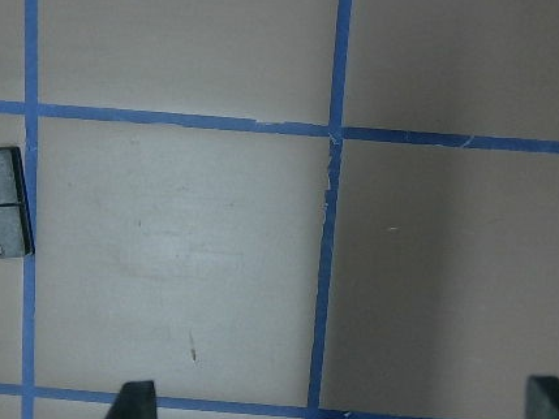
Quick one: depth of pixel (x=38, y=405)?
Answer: 0.530 m
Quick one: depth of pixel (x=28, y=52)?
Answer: 0.467 m
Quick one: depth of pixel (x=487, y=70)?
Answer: 0.456 m
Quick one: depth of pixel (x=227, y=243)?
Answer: 0.493 m
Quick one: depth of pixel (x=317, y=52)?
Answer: 0.458 m
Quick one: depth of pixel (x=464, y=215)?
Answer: 0.481 m
